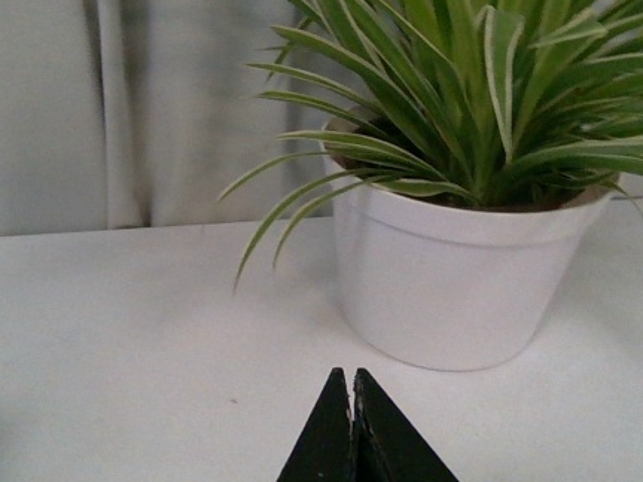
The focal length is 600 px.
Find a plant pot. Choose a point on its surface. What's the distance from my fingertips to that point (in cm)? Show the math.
Where the fingertips would meet: pixel (332, 382), depth ≈ 10.0 cm
Plant pot: pixel (459, 281), depth ≈ 33.7 cm
Forward = object depth - fingertip depth = 33.7 - 10.0 = 23.7 cm
Right of the fingertips ≈ 9.0 cm
Down from the fingertips ≈ -0.4 cm
Distance = √(forward² + right² + down²) = √(23.7² + 9.0² + (-0.4)²) = 25.4 cm
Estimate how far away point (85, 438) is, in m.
0.343
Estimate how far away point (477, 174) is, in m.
0.358
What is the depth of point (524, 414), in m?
0.360
